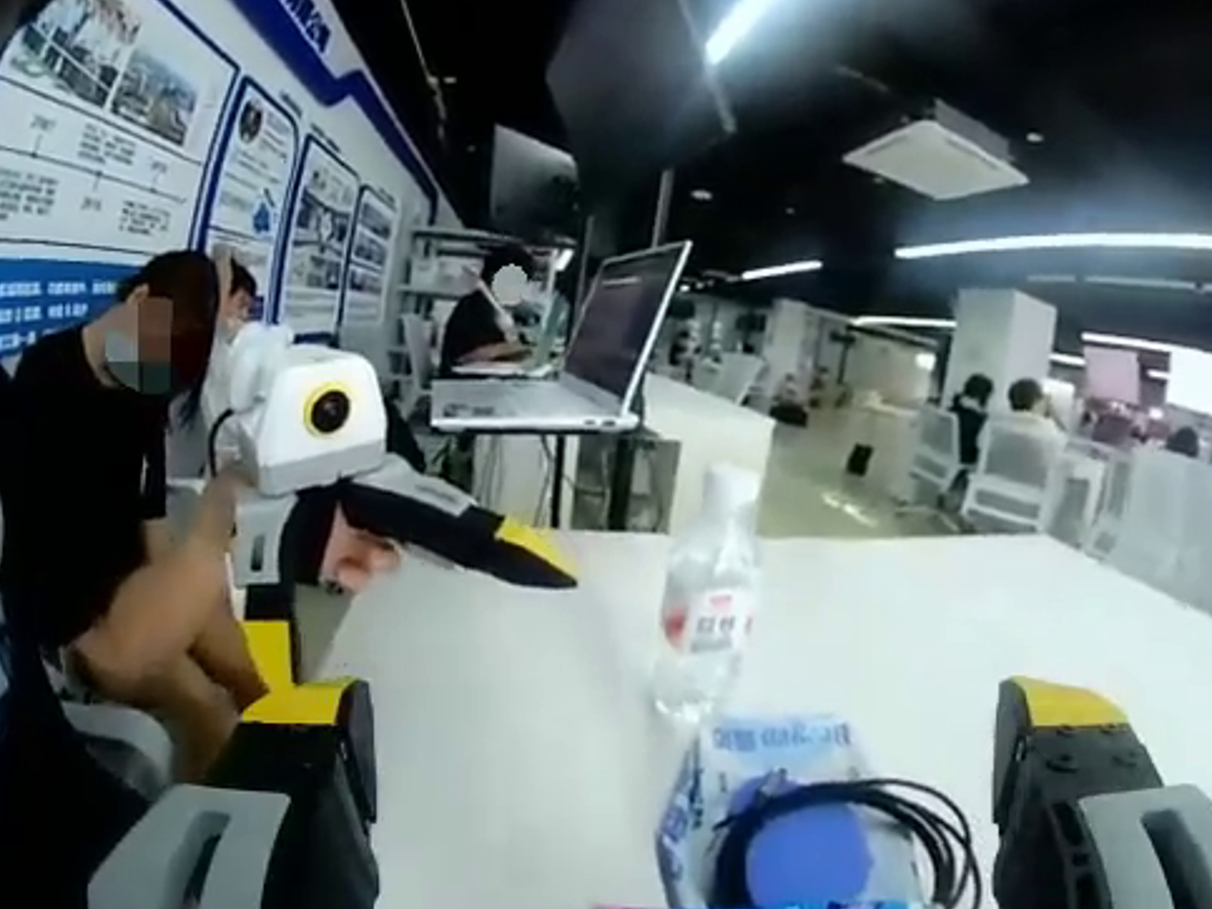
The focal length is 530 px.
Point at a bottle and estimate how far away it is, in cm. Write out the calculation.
Location: (711, 586)
Edges: (665, 587), (757, 599)
Apparent span = √((757 − 665)² + (599 − 587)²) = 93 px
True span ≈ 5.6 cm
Depth = focal length × true span / apparent span = 530 × 5.6 / 93 = 31.9 cm
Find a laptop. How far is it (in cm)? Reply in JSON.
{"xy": [621, 355], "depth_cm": 71.2}
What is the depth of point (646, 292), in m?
0.705
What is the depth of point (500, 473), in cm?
159.0
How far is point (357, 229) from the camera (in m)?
2.853
